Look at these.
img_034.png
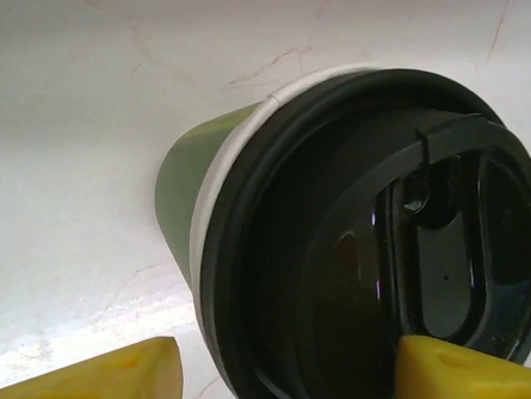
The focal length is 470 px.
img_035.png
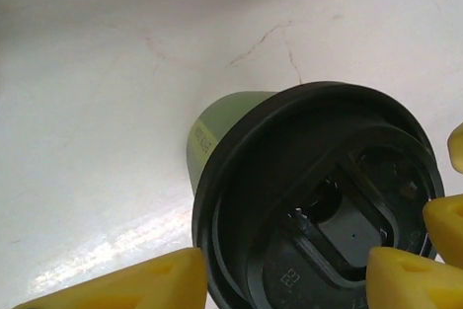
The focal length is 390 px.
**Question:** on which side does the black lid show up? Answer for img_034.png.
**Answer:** Right

